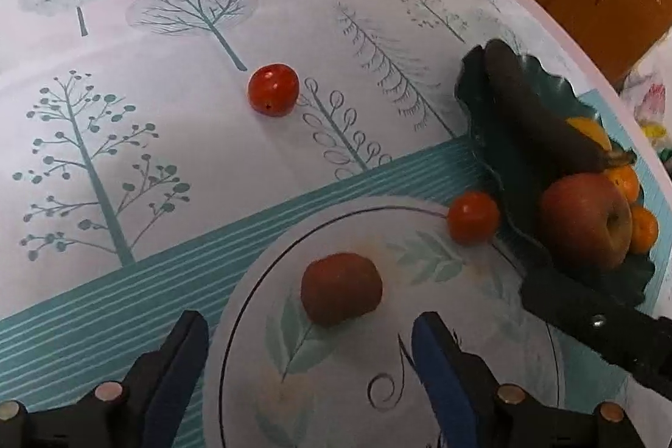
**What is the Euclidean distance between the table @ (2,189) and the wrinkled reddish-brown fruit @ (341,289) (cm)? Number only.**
16.7

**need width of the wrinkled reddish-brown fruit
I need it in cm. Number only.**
3.3

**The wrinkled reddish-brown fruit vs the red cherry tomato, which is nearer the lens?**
wrinkled reddish-brown fruit

